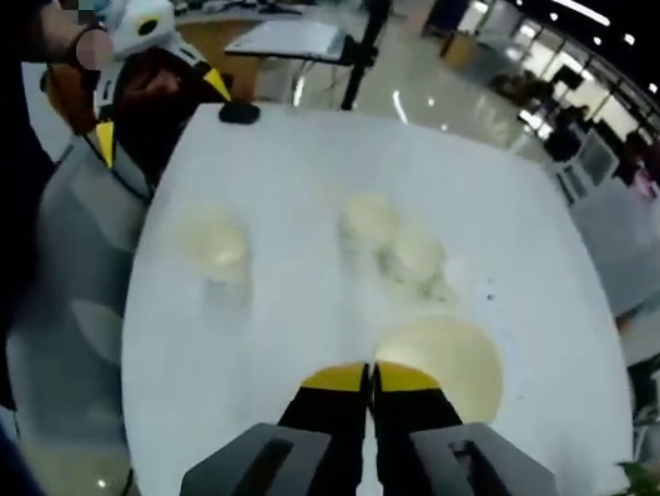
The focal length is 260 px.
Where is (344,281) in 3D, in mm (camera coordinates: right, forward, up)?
(21, 377, -48)

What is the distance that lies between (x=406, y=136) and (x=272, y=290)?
509 millimetres

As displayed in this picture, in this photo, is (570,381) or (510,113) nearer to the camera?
(570,381)

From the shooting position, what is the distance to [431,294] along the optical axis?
0.345 meters

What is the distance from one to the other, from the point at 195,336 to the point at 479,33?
596.9cm

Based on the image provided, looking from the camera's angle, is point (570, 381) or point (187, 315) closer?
point (187, 315)

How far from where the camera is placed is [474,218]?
1.679 feet

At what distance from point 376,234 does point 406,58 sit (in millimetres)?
4807

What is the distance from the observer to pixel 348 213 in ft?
1.127

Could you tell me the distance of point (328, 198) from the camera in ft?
1.484

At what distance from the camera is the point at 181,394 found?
253 millimetres

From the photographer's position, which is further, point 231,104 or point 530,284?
point 231,104

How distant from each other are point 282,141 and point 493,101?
4978 mm

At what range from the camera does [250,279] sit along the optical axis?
1.152 feet

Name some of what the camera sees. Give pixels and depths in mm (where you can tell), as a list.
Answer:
- desk [280, 329]: 325 mm
- paper cup [442, 364]

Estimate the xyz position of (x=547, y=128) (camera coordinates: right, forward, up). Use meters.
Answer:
(3.799, 3.197, 2.200)

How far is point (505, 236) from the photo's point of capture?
50.5cm

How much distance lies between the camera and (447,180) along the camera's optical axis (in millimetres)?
556
